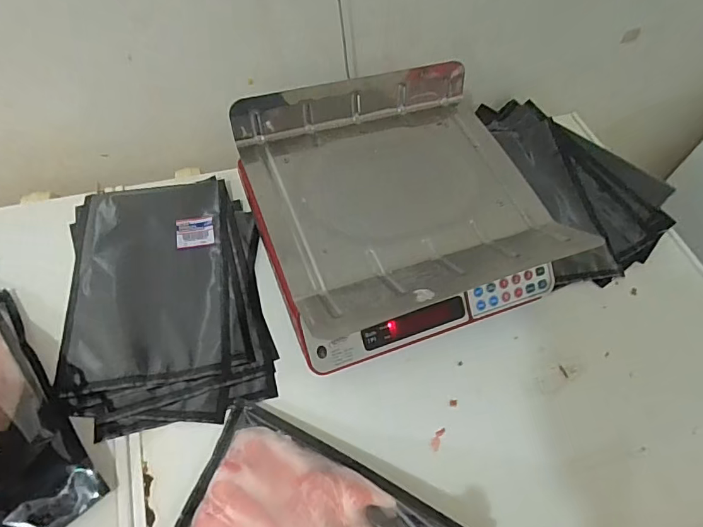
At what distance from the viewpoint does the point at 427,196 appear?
61.3 centimetres

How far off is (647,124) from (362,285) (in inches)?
31.33

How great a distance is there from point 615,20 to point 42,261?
1011mm

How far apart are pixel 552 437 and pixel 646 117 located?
2.376 feet

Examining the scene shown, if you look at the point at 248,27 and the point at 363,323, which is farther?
the point at 248,27

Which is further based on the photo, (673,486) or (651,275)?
(651,275)

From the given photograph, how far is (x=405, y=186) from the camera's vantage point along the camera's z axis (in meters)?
0.61

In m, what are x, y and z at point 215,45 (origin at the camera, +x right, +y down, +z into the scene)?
(-0.193, -0.308, 0.651)

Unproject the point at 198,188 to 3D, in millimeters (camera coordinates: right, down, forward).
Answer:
(-227, -111, 681)

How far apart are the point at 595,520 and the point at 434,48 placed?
70.5cm

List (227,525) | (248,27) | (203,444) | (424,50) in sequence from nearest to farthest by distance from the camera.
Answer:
(227,525) < (203,444) < (248,27) < (424,50)

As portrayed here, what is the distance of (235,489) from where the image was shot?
469 mm

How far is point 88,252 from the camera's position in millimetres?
629

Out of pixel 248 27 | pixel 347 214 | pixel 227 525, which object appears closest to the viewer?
pixel 227 525

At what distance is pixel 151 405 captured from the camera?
526 mm

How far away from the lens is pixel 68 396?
1.724ft

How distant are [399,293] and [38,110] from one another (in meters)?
0.57

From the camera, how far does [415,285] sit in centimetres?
49.3

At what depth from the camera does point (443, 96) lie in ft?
2.23

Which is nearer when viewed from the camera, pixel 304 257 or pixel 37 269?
pixel 304 257

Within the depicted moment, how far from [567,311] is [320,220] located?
375 millimetres

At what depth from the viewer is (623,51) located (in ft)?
2.81

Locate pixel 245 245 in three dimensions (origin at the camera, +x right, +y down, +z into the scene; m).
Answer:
(-0.149, -0.025, 0.648)
